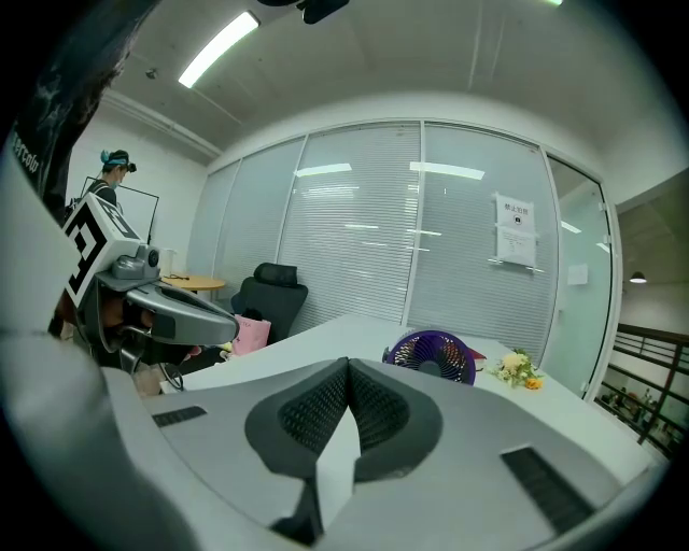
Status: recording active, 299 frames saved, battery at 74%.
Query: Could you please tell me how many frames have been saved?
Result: 299 frames
Query: What depth does the camera see the spot at pixel x=433, y=354 at? Tell me briefly.
Result: It's about 25cm away.
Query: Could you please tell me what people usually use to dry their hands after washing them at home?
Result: A towel
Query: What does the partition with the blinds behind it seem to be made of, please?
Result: It seems to be made of glass panels set in a pale frame.
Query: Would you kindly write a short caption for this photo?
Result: A gripper's view of an office with a white table and glass partition walls.
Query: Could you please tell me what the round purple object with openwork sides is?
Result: A plastic basket
